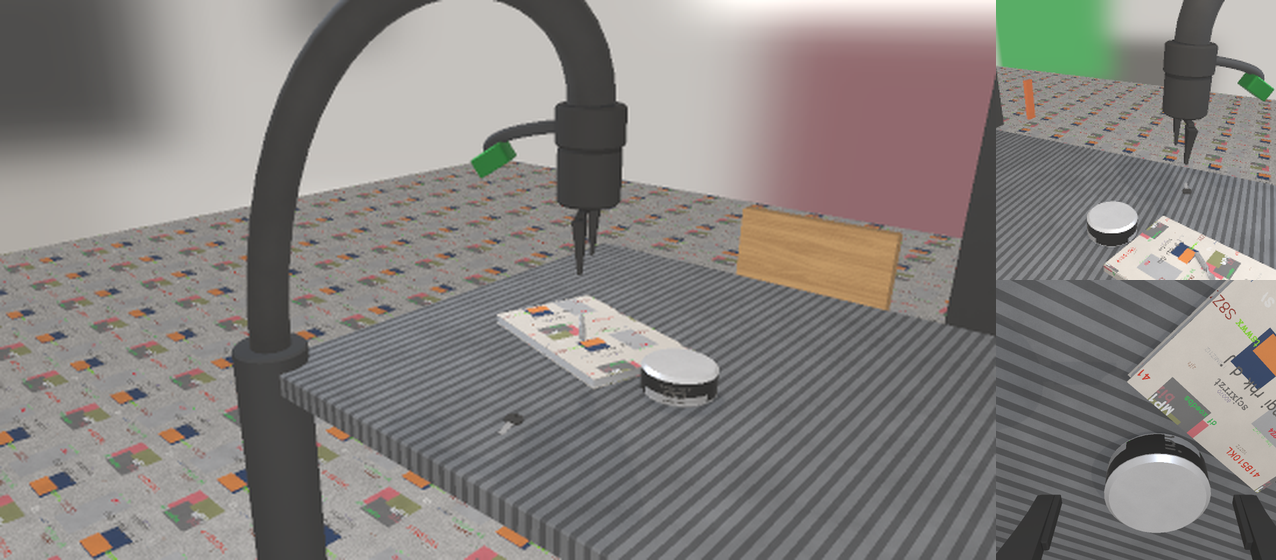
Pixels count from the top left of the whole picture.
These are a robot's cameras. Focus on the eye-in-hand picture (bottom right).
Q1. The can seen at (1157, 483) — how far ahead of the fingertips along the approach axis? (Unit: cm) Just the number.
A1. 10.8

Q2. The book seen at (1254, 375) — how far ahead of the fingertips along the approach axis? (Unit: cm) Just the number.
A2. 13.0

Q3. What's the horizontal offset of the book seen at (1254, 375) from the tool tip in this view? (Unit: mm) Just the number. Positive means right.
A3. 74

